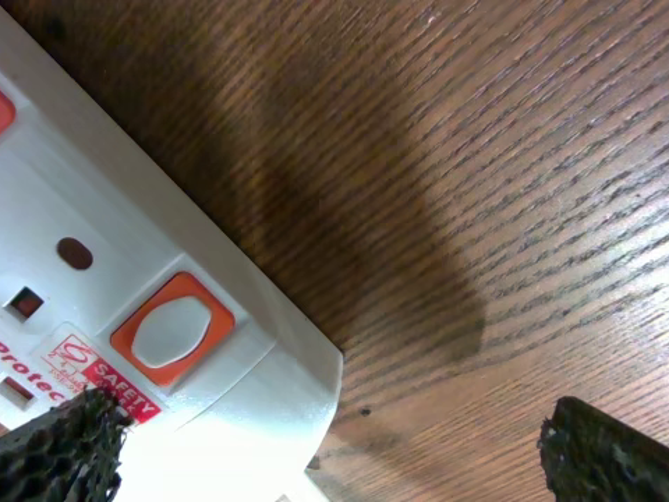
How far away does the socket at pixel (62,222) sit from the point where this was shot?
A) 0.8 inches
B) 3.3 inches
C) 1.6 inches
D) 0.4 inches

B

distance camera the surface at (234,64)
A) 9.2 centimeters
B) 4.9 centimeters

A

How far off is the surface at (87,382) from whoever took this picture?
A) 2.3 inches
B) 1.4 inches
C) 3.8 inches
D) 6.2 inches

C

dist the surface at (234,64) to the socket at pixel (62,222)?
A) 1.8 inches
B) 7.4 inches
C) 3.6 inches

A

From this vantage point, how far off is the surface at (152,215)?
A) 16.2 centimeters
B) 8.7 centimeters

B

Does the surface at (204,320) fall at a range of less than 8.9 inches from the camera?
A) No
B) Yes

B

